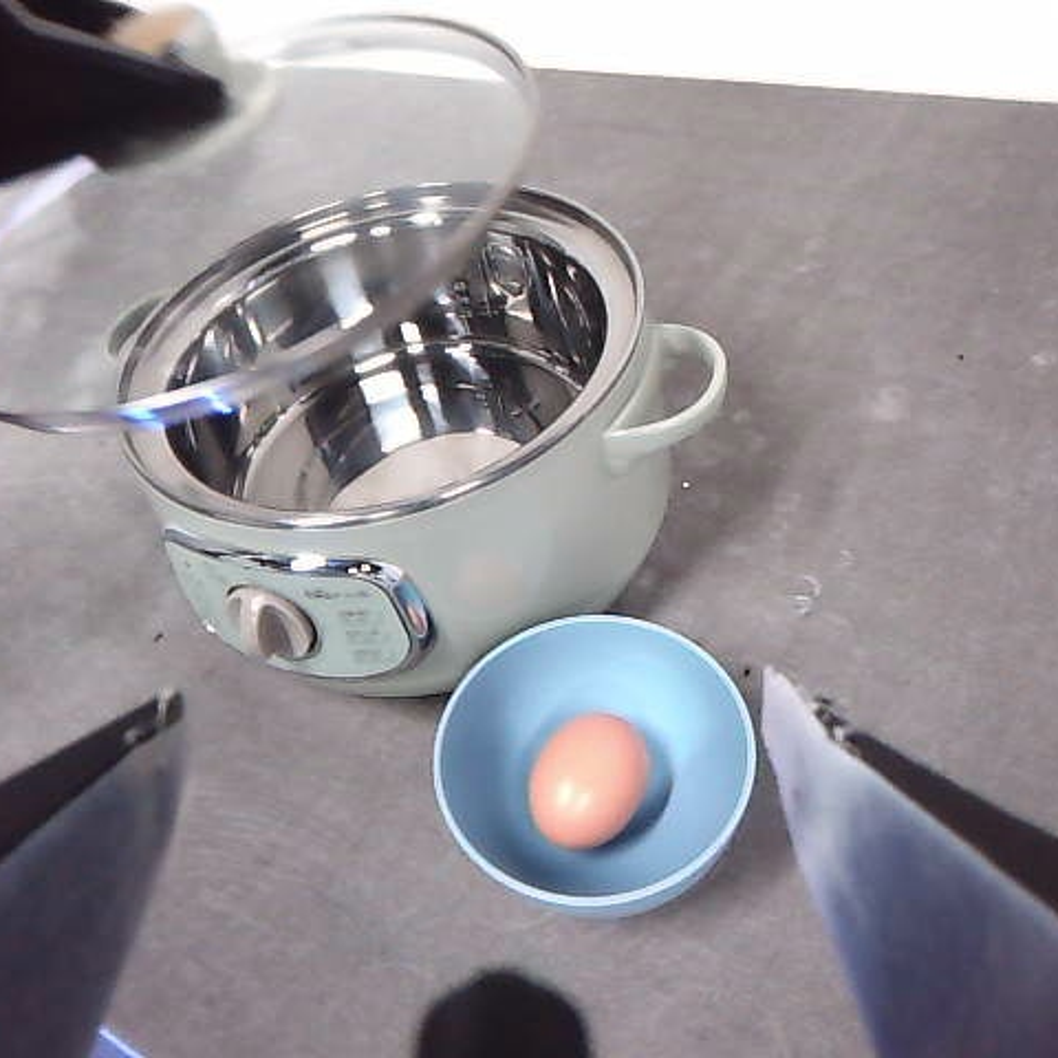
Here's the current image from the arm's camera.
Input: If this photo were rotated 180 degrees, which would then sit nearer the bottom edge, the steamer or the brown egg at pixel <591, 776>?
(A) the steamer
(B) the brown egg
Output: (A)
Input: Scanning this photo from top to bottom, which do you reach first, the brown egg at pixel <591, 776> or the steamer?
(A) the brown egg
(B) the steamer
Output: (B)
